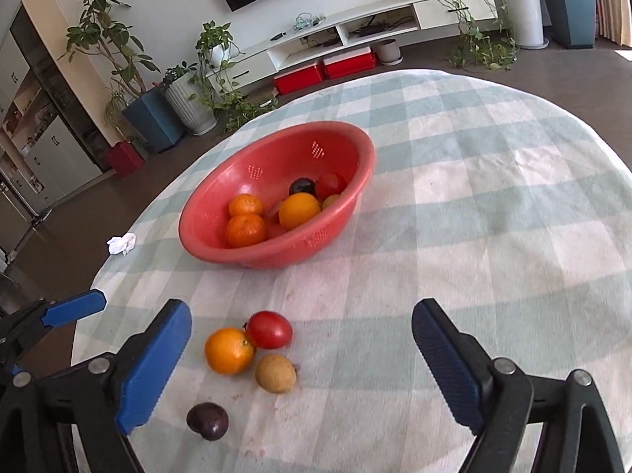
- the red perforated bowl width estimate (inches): 7.0
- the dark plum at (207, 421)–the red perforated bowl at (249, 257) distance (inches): 4.7
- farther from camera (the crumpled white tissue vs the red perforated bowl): crumpled white tissue
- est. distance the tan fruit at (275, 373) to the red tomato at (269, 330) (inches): 1.3
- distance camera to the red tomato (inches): 8.0
